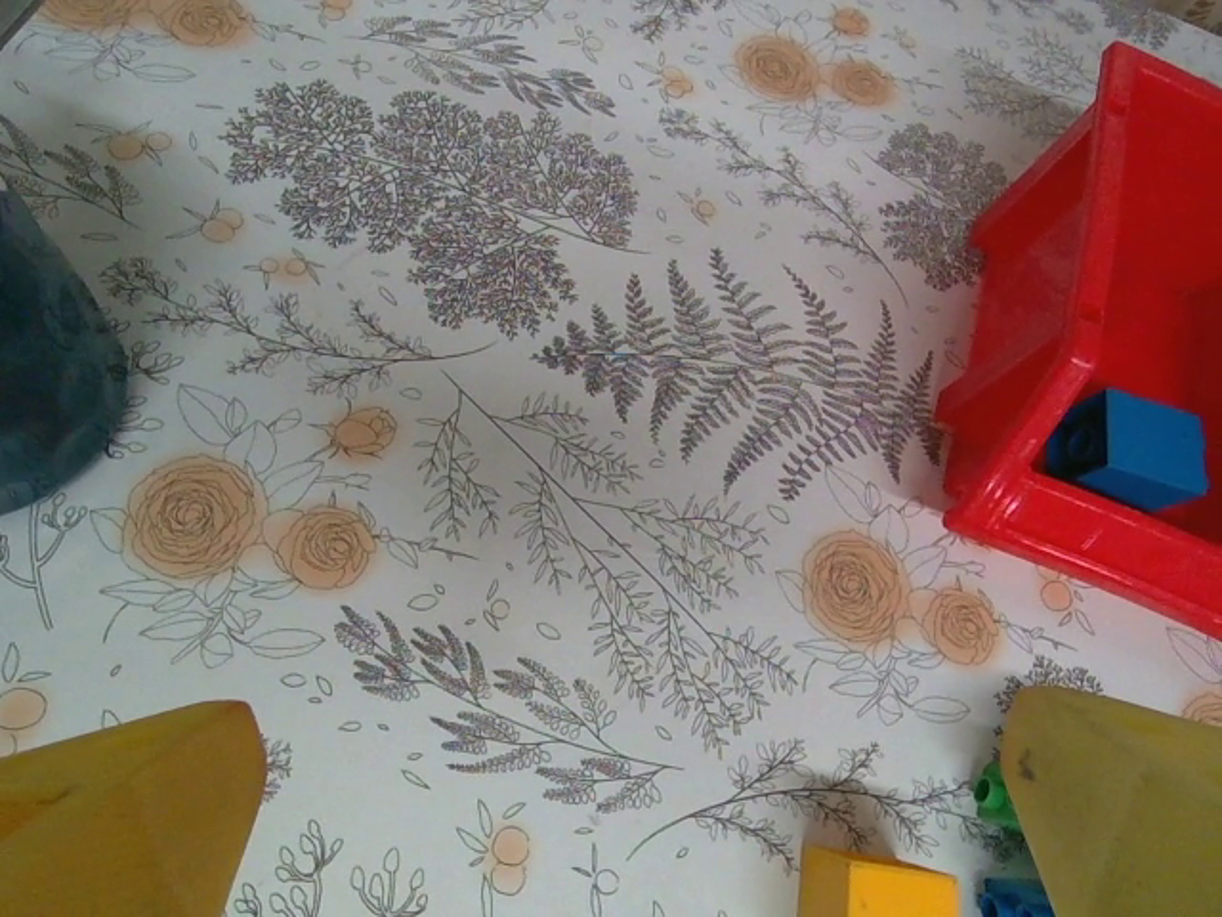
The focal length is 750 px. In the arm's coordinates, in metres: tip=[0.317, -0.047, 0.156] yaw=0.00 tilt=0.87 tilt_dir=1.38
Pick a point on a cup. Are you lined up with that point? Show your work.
Cup: at (48, 362)
Going straight down, the gripper lands at: (527, 755)
Offset right in the image: about -0.130 m
Offset up in the image: about 0.091 m
Image right, in the arm's axes = (cos(yaw), sin(yaw)) = (cos(0.00), sin(0.00)) = (1.000, 0.000)
Image up, in the arm's axes = (-sin(yaw), cos(yaw)) = (0.000, 1.000)
Move = offset right * image right + offset up * image up = -0.130 * (1.000, 0.000) + 0.091 * (0.000, 1.000) = (-0.130, 0.091) m
Goal = tip + move = (0.317, -0.047) + (-0.130, 0.091) = (0.187, 0.044) m
Length of the move = sqrt((-0.130)^2 + 0.091^2) = 0.159 m
Lined up (within 0.02 m)? 0.159 >= 0.02, so no
